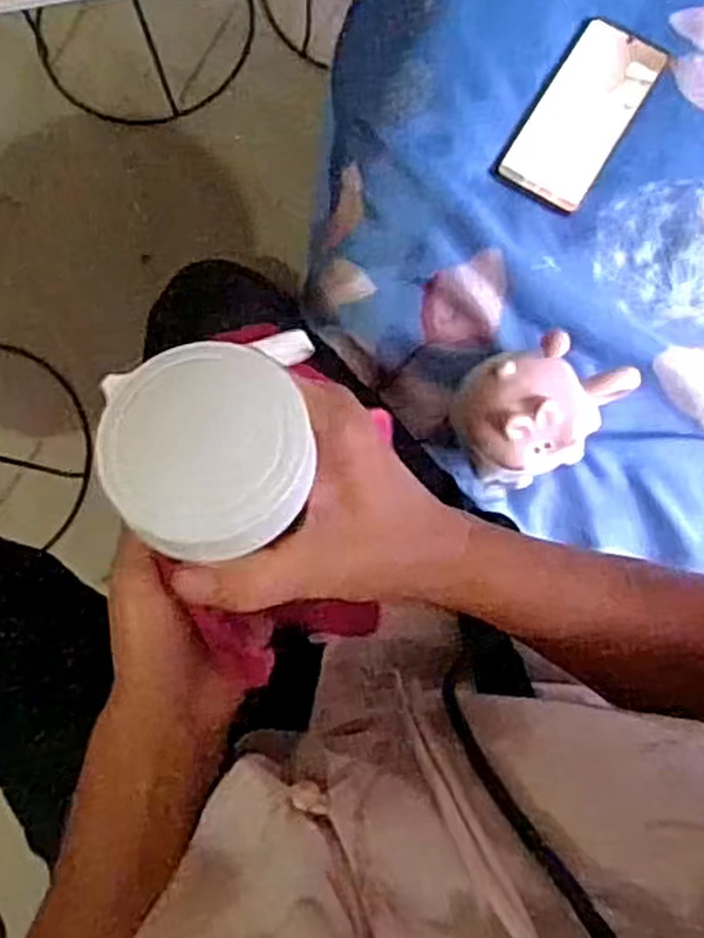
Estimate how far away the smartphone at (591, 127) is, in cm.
70.2
